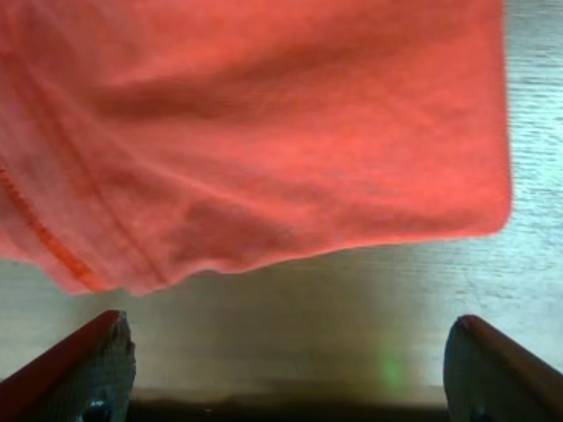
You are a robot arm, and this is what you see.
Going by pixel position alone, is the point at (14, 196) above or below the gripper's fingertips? above
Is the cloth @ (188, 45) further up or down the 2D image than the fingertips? up
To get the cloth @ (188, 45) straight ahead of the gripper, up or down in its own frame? up
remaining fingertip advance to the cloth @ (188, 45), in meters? approx. 0.090 m
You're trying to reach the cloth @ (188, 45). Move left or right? left
